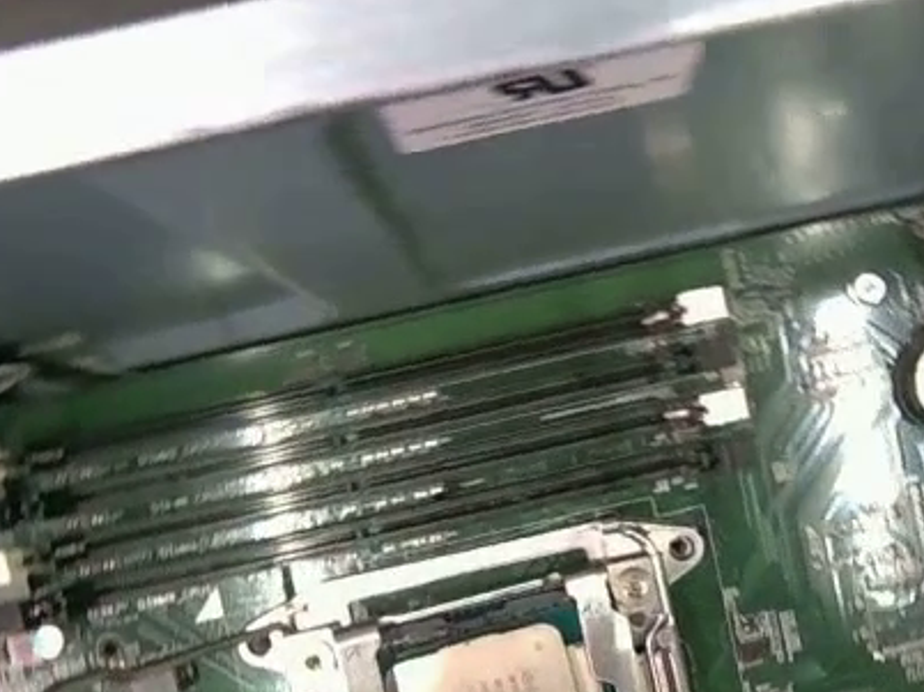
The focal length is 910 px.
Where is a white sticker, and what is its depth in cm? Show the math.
Pixel: (545, 95)
Edges: (388, 129), (696, 64)
Size in the image = sqrt((696 - 388)^2 + (129 - 64)^2) = 315 px
Physical size ≈ 3.0 cm
Distance = focal length * physical size / size in the image = 910 * 3.0 / 315 = 8.7 cm
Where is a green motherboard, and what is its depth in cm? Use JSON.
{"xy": [904, 610], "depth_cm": 20.5}
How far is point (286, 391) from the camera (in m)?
0.197
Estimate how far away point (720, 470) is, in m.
0.202
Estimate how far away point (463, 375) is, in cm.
19.7
